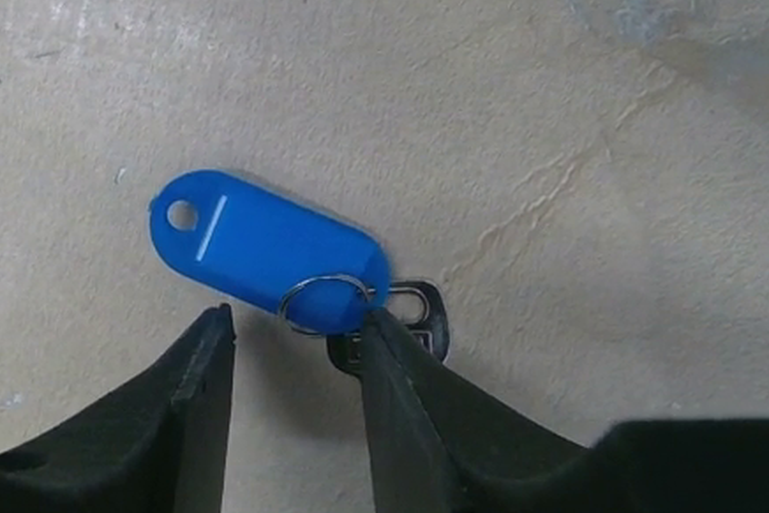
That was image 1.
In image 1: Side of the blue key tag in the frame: left.
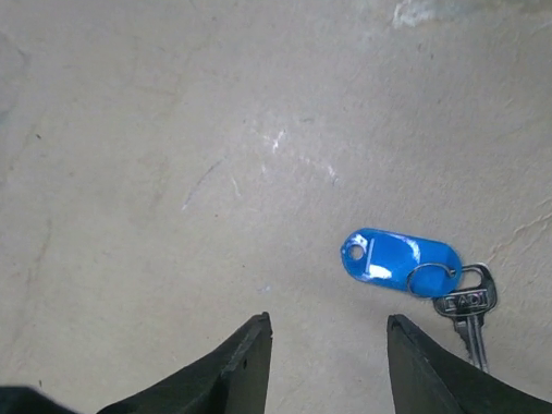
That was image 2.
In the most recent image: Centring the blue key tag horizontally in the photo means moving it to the left.
